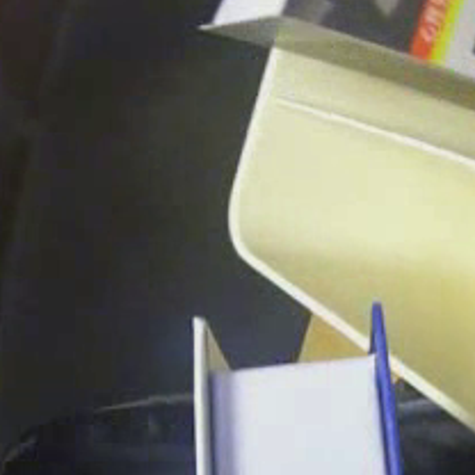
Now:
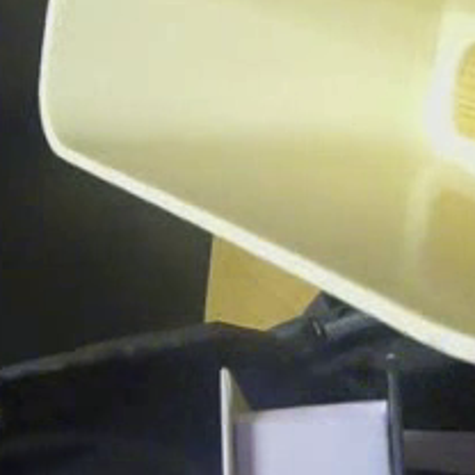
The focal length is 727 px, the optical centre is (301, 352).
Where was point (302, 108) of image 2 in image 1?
[421, 243]
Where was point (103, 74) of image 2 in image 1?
[282, 199]
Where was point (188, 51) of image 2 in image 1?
[348, 192]
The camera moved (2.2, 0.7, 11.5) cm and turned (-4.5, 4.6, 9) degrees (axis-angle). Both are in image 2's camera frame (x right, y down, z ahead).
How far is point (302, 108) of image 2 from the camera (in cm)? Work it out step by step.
Match in image 1: (421, 243)
Lens distortion: too large to triangulate
Depth by eye ≈ 29.3 cm
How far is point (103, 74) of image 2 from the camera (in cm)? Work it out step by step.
Match in image 1: (282, 199)
Lens distortion: too large to triangulate
Depth by eye ≈ 25.9 cm
